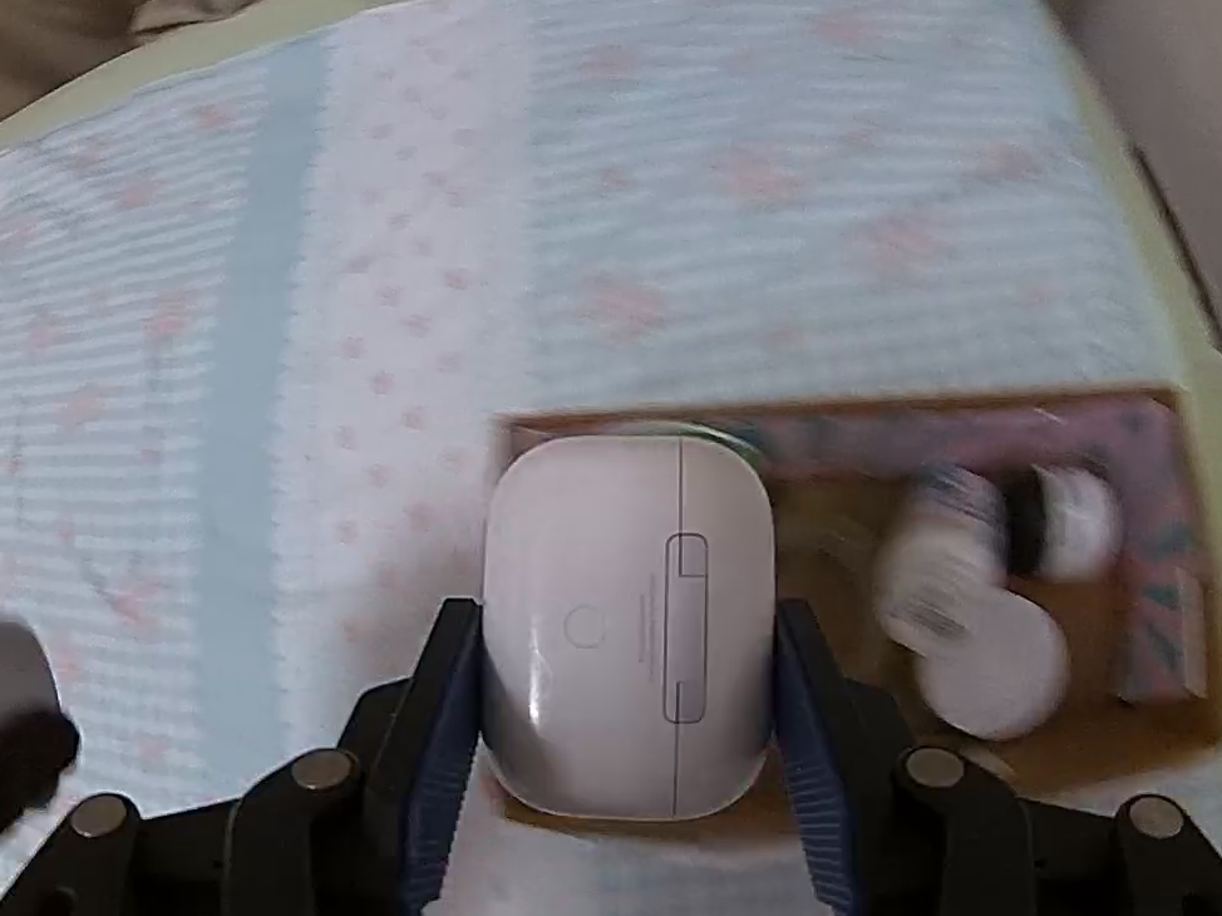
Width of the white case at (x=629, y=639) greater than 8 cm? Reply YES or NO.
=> NO
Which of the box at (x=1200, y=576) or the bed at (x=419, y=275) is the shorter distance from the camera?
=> box
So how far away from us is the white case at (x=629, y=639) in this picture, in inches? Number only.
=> 4.1
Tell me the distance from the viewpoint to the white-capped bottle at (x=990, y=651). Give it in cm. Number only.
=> 30.2
